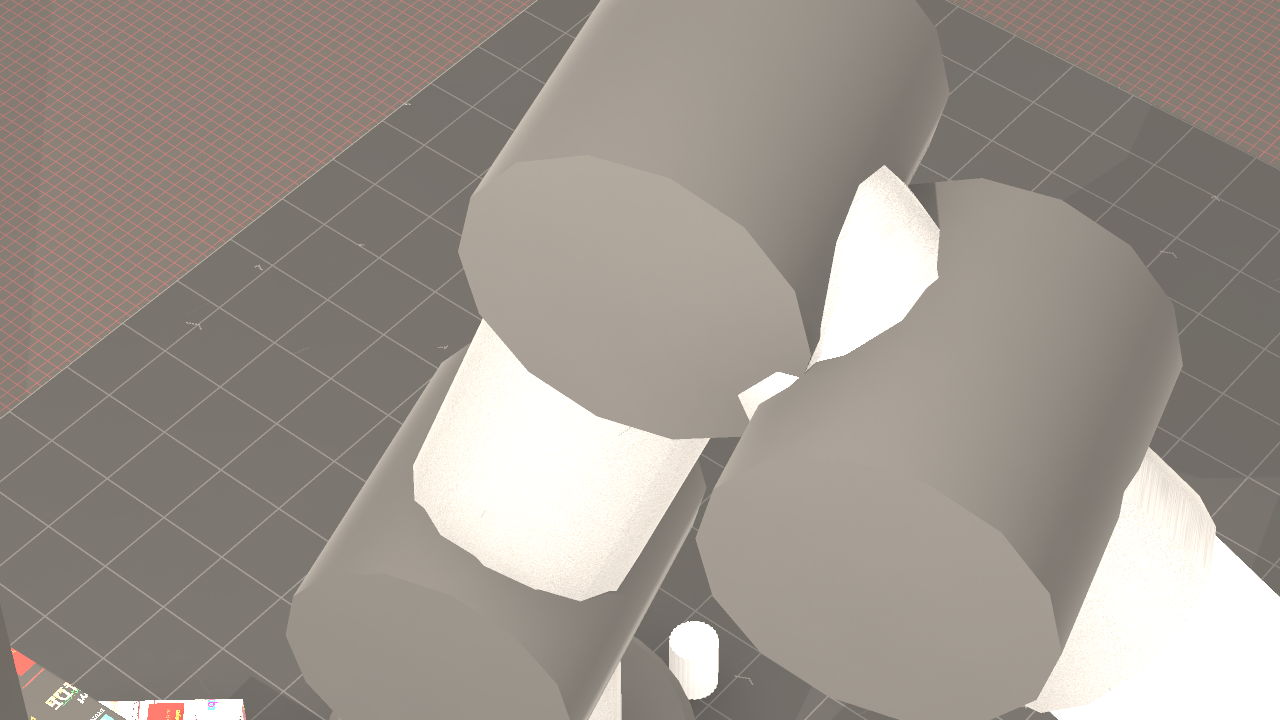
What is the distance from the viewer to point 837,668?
34.09 inches

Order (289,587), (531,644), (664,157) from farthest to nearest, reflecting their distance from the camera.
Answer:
1. (289,587)
2. (531,644)
3. (664,157)

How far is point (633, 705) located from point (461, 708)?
0.427 feet

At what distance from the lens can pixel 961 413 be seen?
81.4 centimetres

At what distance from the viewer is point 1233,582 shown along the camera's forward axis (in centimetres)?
88.7

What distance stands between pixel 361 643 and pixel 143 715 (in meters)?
0.16

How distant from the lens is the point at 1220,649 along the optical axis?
2.881 ft

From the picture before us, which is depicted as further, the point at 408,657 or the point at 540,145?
the point at 408,657

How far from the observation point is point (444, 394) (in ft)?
3.44

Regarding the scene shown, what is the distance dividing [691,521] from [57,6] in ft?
5.80

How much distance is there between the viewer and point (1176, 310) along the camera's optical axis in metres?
1.32

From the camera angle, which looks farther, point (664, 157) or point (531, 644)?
point (531, 644)

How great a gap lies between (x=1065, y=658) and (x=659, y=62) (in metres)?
0.20

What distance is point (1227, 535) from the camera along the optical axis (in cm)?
123.5

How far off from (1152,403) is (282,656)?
43.9cm

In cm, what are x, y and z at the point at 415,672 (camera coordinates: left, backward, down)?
(7.2, -101.6, 10.0)

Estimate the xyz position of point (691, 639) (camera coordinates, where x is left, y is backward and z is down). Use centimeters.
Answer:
(-1.9, -117.2, 10.3)

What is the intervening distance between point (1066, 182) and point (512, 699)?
1.529ft

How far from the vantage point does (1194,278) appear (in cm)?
133.0

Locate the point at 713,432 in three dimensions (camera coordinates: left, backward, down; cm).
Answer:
(-2.0, -87.3, 2.0)

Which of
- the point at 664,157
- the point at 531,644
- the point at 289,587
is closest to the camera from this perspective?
the point at 664,157

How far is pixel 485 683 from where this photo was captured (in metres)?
1.00
